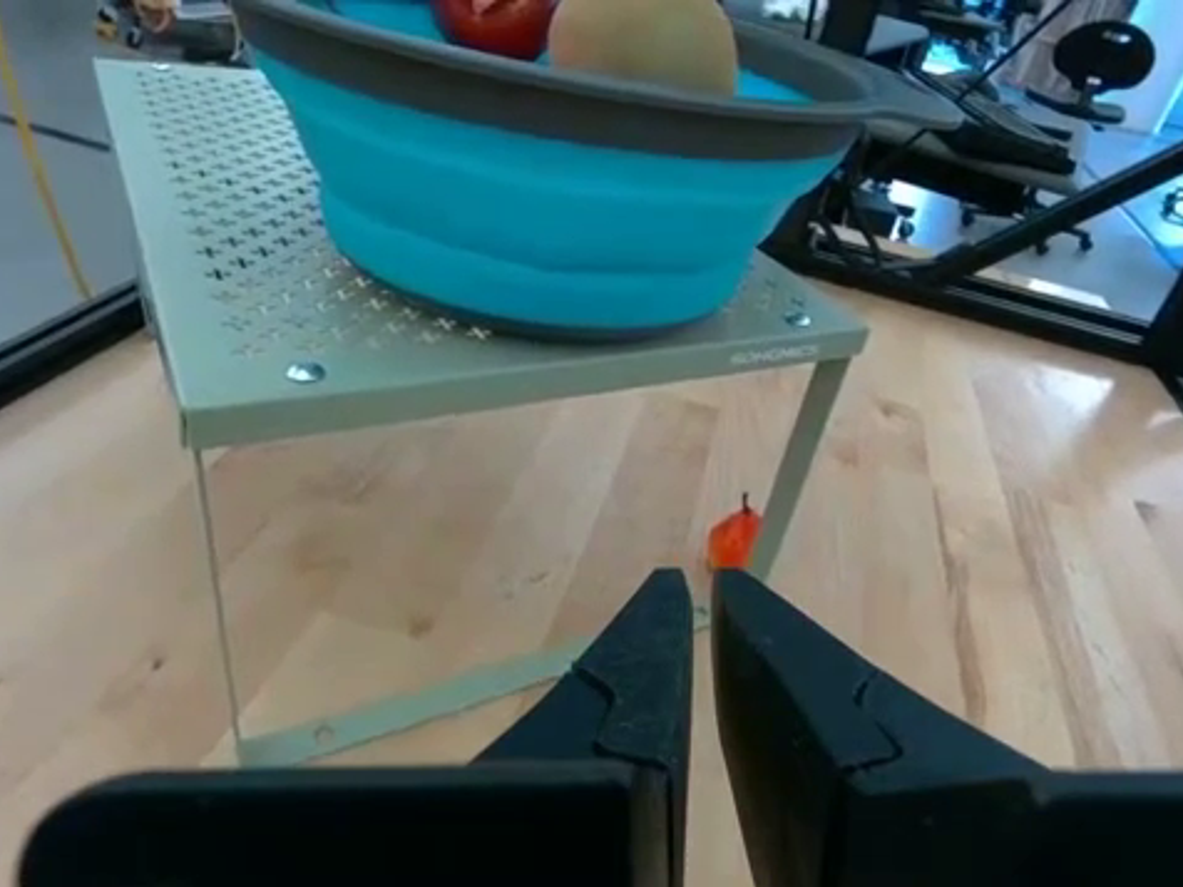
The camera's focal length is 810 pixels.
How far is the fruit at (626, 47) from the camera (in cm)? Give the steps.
Physical size ≈ 5.2 cm
Endpoints: (548, 47), (734, 47)
Size in the image = 734 - 548 = 186 px
Distance = focal length * physical size / size in the image = 810 * 5.2 / 186 = 22.6 cm
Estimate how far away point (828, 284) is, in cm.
75.6
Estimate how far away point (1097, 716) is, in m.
0.367
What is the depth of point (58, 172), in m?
2.717
